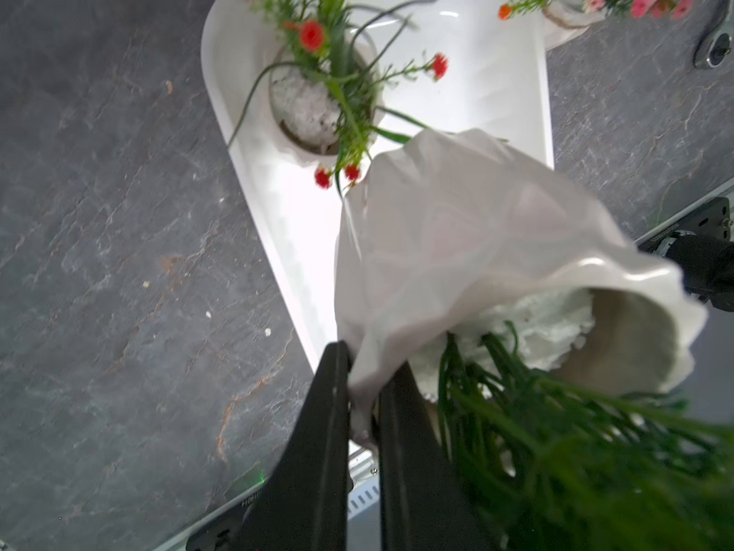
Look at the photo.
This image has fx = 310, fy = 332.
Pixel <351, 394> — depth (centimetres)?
~8.2 cm
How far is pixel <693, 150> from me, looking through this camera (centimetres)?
~42.4 cm
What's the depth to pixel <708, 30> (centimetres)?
~41.0 cm
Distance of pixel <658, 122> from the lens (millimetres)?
~404 mm
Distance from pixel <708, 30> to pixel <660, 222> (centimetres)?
~24.6 cm
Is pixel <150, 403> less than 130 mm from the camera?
no
